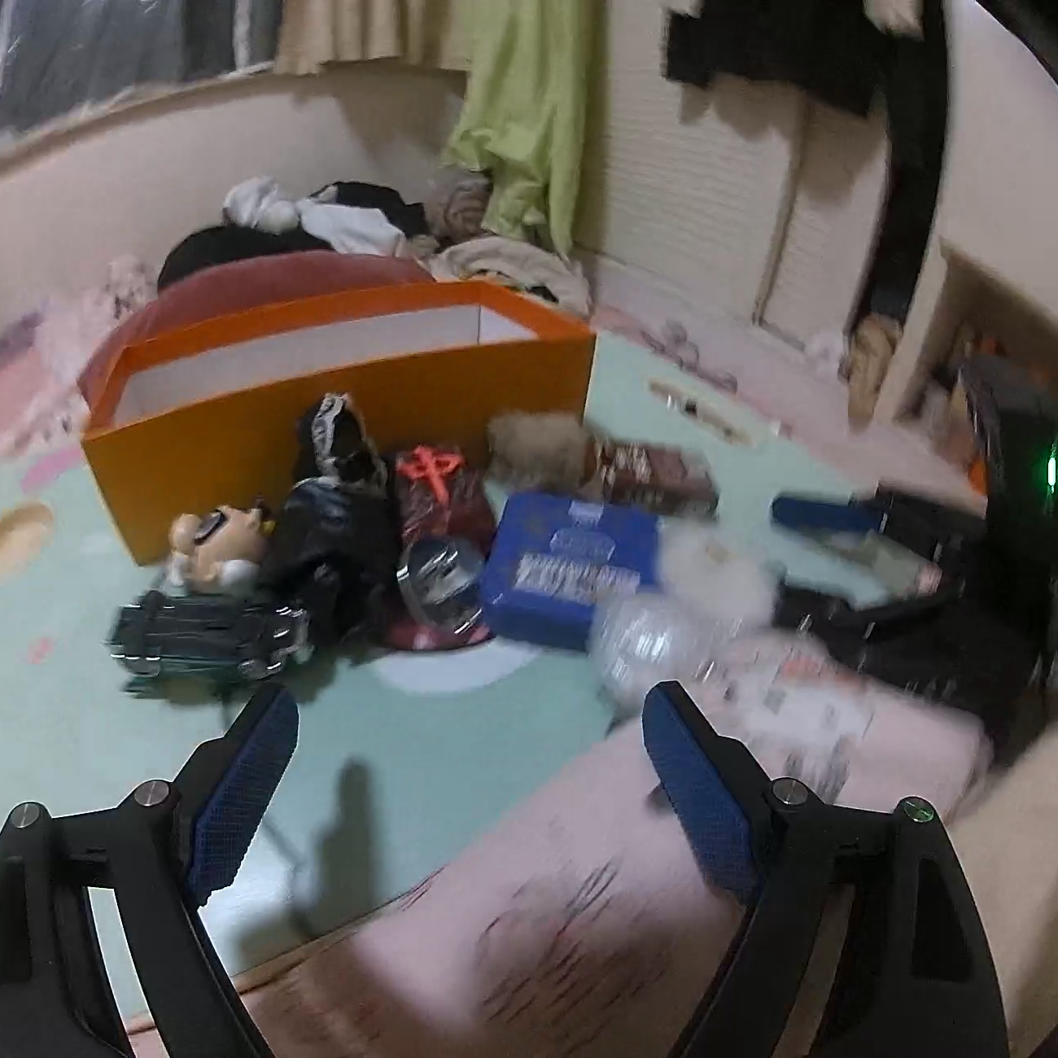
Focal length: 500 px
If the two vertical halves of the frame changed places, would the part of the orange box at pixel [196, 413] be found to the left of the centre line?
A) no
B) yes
A
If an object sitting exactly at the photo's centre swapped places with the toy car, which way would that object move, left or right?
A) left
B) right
A
